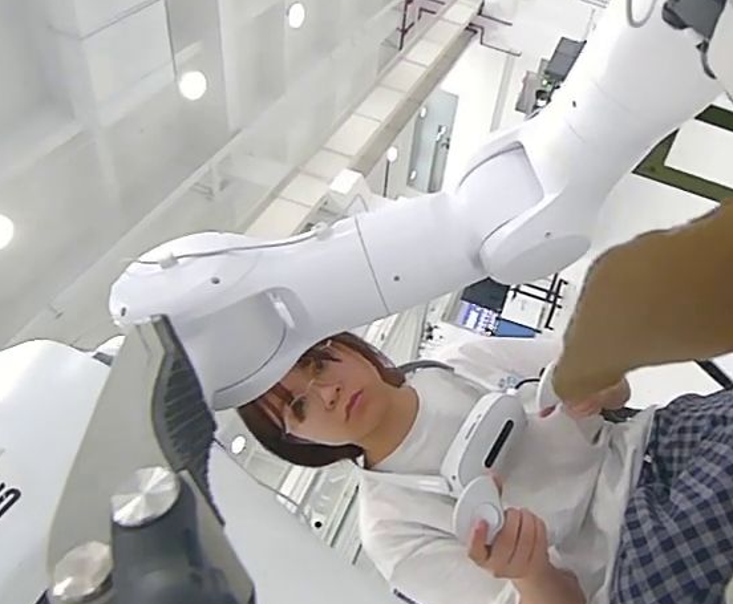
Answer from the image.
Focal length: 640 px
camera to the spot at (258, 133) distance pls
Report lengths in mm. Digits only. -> 5836
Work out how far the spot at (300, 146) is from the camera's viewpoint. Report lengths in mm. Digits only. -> 6284
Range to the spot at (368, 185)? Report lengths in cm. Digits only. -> 657.2
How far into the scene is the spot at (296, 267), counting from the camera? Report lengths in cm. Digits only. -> 53.2
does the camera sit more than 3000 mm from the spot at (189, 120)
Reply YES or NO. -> YES
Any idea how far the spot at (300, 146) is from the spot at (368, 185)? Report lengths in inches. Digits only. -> 29.5
